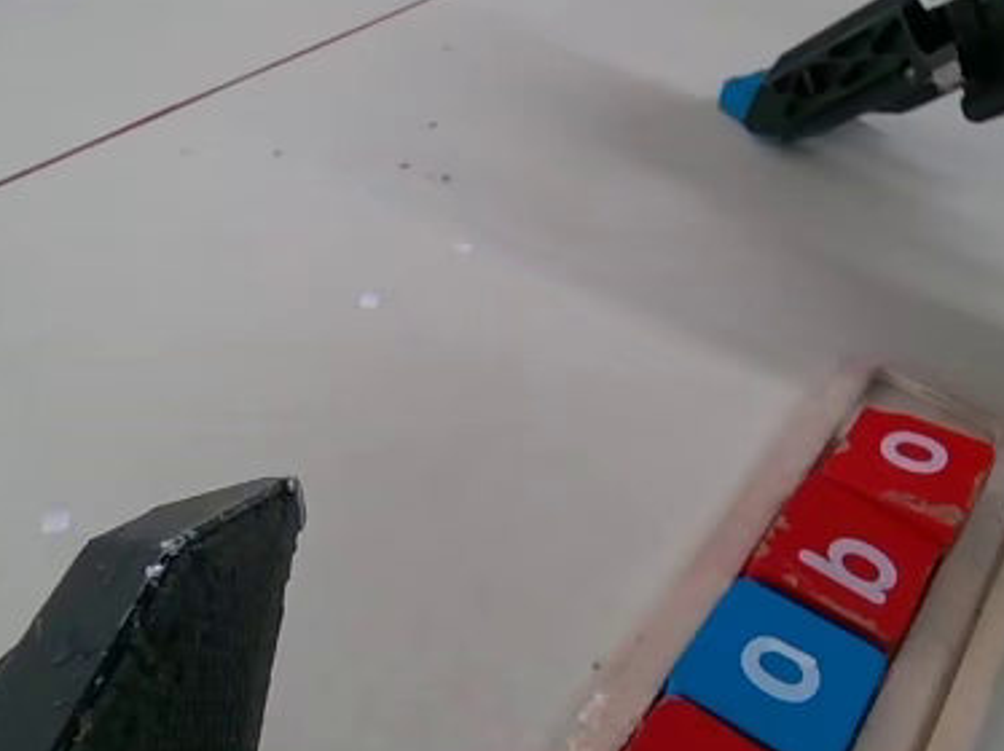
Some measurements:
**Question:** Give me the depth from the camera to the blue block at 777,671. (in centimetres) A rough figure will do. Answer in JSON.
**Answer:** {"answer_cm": 18}

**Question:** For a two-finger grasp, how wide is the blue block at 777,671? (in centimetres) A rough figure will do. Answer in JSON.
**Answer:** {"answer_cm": 3}

